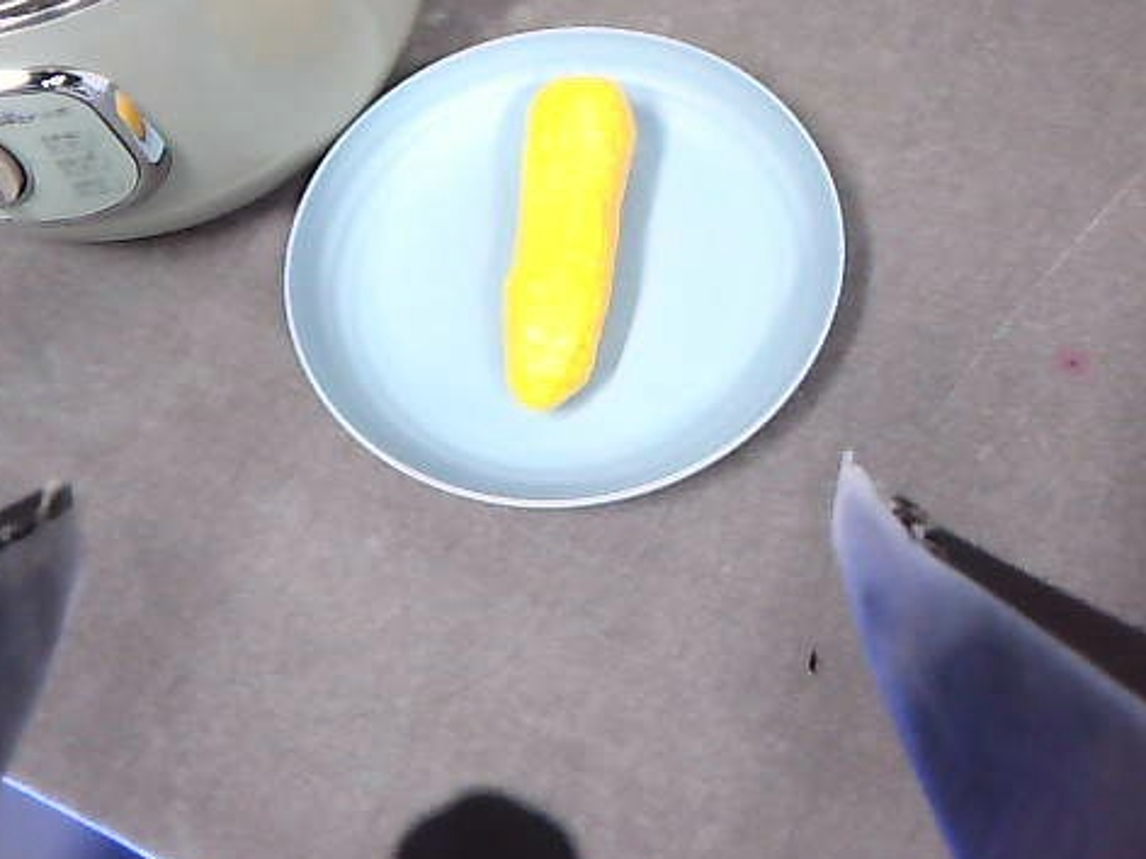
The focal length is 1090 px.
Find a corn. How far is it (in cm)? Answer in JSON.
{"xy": [566, 239], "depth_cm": 37.5}
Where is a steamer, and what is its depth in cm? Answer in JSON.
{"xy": [159, 15], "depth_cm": 34.8}
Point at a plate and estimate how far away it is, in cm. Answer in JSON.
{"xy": [741, 248], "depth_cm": 39.7}
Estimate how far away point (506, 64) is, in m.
0.440
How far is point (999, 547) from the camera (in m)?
0.336
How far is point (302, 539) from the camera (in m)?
0.378
